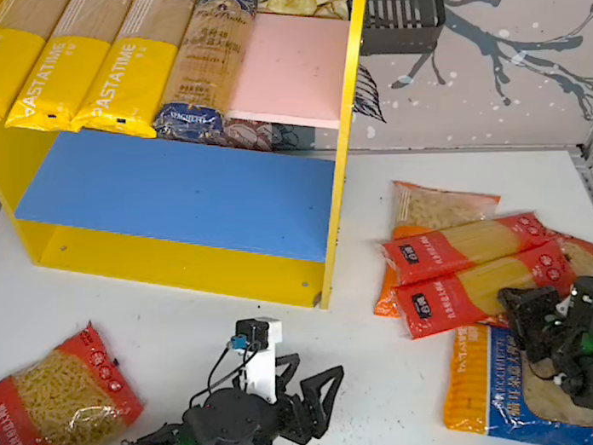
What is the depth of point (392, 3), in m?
0.97
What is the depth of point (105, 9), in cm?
82.0
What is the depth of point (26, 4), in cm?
82.7
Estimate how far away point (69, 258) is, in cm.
107.8
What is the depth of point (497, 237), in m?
1.03
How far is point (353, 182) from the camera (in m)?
1.18
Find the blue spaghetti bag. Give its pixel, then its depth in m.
(215, 51), 0.750 m
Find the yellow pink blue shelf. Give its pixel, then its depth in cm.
(253, 208), 96.1 cm
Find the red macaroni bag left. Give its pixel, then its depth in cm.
(59, 408), 86.3 cm
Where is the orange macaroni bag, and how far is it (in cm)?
(416, 208), 108.8 cm
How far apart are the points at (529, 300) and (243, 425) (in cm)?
47.2
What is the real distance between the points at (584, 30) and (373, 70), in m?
0.37
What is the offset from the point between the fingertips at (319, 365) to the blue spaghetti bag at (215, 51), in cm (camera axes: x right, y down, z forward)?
-12.8, -38.8, -3.2
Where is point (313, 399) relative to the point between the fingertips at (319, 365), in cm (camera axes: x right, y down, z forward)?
-1.5, 1.5, -9.2
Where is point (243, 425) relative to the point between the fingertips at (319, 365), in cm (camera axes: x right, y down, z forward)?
-9.0, 1.2, -18.1
